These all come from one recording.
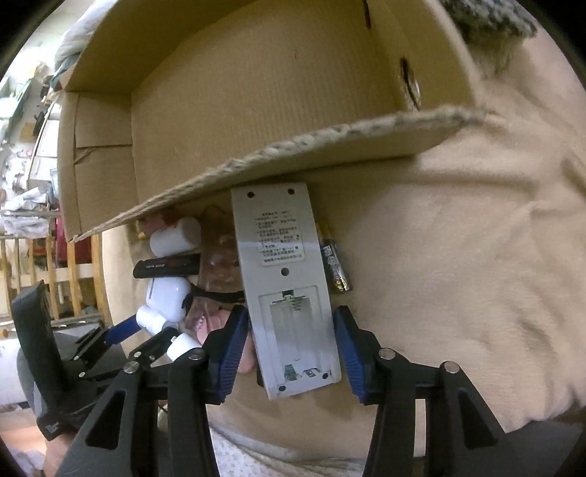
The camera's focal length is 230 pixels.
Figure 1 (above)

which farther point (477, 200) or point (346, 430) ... point (346, 430)
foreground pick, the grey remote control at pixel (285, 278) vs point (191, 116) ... the grey remote control at pixel (285, 278)
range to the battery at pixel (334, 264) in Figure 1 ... 4.0 inches
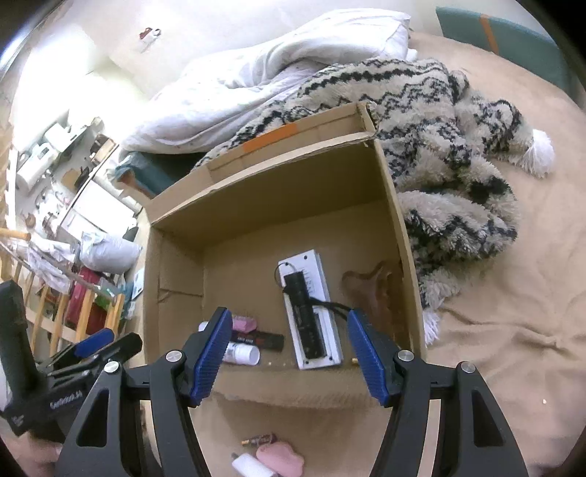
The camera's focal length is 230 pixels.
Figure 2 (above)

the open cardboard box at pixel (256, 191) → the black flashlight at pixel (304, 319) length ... 5.2 inches
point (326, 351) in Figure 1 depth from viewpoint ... 3.8 inches
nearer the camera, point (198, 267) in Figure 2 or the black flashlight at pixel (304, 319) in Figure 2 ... the black flashlight at pixel (304, 319) in Figure 2
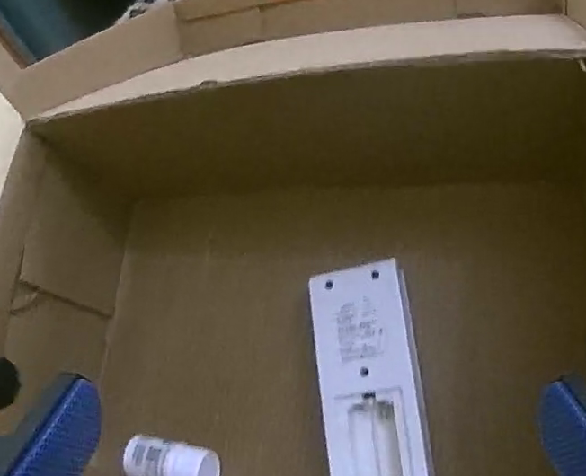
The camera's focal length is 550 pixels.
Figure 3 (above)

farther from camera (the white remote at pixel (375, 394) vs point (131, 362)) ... point (131, 362)
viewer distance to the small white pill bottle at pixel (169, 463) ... 10.2 inches
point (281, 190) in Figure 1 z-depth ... 3.9 inches
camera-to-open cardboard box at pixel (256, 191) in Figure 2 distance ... 8.4 inches
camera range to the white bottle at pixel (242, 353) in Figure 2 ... 9.5 inches
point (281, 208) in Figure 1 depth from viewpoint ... 3.9 inches
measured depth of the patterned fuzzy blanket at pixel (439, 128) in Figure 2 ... 7.9 inches
